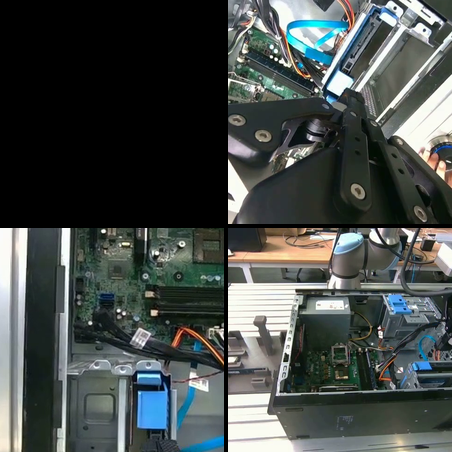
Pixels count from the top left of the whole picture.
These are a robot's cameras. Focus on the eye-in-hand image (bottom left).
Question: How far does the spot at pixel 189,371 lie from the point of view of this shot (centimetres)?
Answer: 31.1 cm.

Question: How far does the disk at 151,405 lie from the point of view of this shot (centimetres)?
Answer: 21.8 cm.

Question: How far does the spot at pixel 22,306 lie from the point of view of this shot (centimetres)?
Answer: 38.4 cm.

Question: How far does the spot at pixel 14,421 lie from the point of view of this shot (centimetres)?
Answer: 38.3 cm.

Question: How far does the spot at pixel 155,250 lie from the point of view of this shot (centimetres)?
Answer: 35.6 cm.

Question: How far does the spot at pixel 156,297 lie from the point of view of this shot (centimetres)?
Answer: 34.3 cm.

